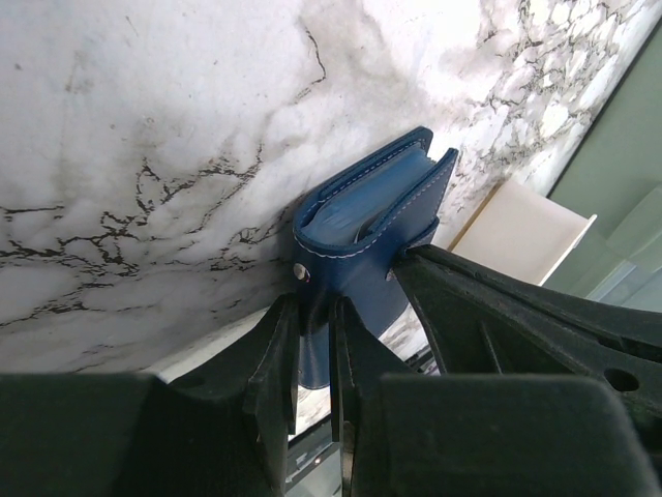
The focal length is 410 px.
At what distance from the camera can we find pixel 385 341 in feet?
1.133

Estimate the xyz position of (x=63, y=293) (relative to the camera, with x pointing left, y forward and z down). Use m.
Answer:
(0.056, 0.084, 0.008)

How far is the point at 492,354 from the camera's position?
0.152 metres

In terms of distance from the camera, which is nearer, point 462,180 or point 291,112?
point 291,112

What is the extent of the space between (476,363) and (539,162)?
24.8 cm

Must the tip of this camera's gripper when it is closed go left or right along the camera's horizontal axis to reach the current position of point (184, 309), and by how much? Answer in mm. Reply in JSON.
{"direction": "left", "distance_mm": 36}

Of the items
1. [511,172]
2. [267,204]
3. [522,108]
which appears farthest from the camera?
[511,172]

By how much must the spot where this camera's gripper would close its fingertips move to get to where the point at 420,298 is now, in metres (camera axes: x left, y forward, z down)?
(-0.041, 0.015, -0.001)

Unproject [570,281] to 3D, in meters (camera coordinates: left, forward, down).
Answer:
(-0.307, 0.523, 0.036)

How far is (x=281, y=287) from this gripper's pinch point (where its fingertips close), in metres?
0.014

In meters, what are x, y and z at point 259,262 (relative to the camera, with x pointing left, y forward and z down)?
(0.024, 0.129, 0.003)

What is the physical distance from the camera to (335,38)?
0.094 metres

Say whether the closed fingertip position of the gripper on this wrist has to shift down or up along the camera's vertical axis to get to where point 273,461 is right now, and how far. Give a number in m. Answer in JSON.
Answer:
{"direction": "down", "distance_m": 0.023}

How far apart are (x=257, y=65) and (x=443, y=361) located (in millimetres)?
133

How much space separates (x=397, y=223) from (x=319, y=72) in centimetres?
5.7

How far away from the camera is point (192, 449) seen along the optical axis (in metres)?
0.046

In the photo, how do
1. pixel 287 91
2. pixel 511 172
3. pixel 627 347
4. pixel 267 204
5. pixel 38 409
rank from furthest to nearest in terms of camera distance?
pixel 511 172 → pixel 627 347 → pixel 267 204 → pixel 287 91 → pixel 38 409

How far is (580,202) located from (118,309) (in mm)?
506

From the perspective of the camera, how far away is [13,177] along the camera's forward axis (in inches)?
2.50

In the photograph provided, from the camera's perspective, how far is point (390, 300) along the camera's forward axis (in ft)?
0.634

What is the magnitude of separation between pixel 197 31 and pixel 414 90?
81mm

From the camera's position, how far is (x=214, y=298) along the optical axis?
4.88 inches

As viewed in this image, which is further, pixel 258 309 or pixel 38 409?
pixel 258 309

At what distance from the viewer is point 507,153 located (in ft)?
0.845

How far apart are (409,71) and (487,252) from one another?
184 mm

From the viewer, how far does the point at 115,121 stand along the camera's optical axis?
7.0cm

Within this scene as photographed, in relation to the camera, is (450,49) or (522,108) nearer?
(450,49)
